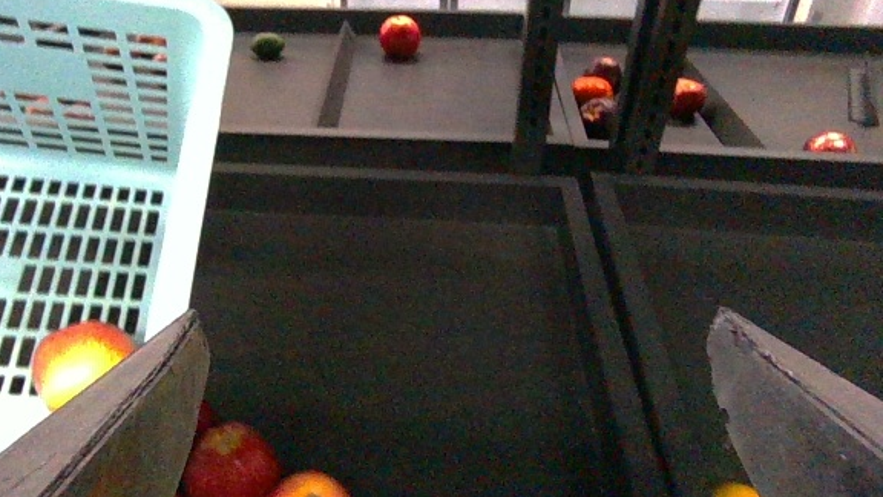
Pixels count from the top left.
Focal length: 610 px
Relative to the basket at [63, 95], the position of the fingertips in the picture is lower.
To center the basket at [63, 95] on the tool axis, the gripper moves 25 centimeters left and 10 centimeters down.
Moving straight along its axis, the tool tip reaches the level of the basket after 35 centimeters.
